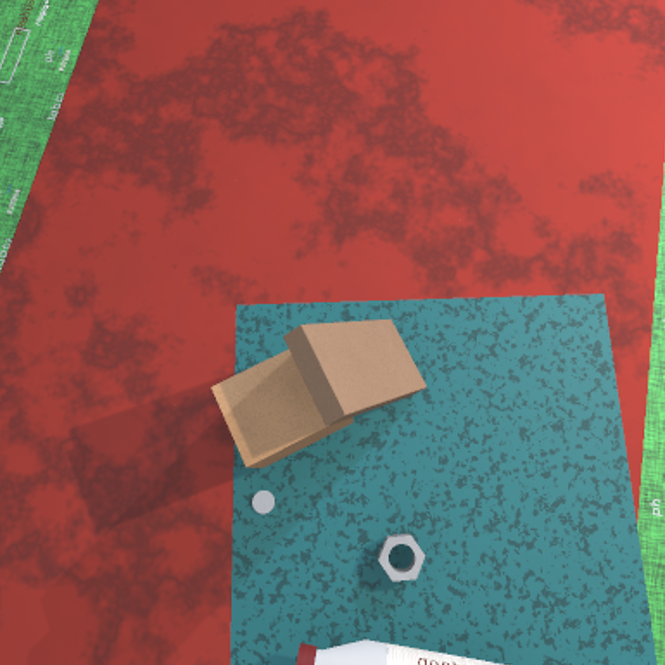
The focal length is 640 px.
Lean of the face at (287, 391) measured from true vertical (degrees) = 90°
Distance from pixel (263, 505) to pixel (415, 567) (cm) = 13.1 cm
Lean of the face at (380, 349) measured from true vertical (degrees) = 31°
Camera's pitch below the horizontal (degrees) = 78°
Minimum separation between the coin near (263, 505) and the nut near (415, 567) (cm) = 9.3 cm
